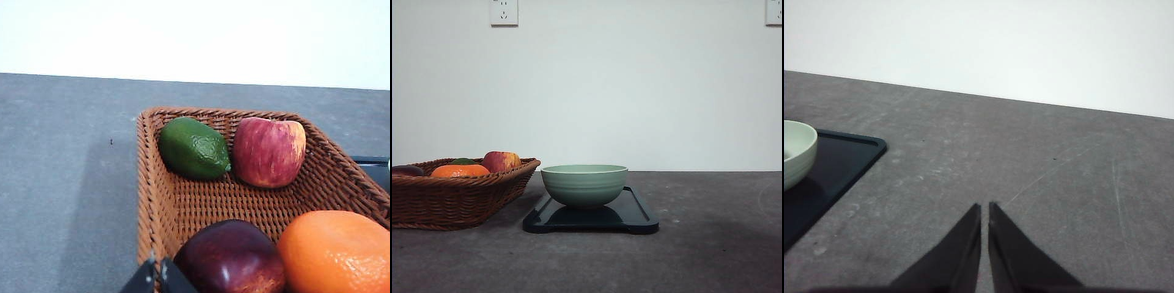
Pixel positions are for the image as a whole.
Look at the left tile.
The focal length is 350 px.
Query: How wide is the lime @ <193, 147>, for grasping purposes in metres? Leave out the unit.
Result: 0.057
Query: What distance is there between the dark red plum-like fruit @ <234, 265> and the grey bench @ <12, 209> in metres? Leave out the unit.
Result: 0.228
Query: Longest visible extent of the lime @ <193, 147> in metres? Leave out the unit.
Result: 0.084
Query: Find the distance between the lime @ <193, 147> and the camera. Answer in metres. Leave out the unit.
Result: 0.348
